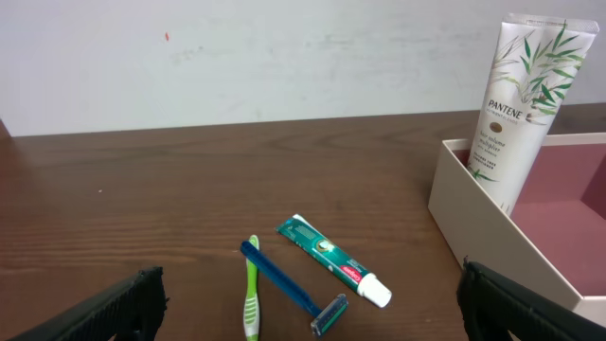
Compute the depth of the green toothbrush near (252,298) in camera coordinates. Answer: It's about 25.8 cm away.
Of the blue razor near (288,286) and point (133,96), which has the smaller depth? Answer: The blue razor near (288,286) is nearer.
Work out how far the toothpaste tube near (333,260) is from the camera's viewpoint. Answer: Depth: 28.9 cm.
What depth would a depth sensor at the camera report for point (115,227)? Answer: Approximately 36.3 cm.
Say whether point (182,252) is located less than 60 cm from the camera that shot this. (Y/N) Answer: Y
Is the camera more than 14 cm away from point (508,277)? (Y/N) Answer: Y
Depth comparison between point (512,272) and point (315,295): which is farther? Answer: It would be point (315,295).
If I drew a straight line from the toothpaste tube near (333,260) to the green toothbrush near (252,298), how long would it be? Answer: ~8.1 cm
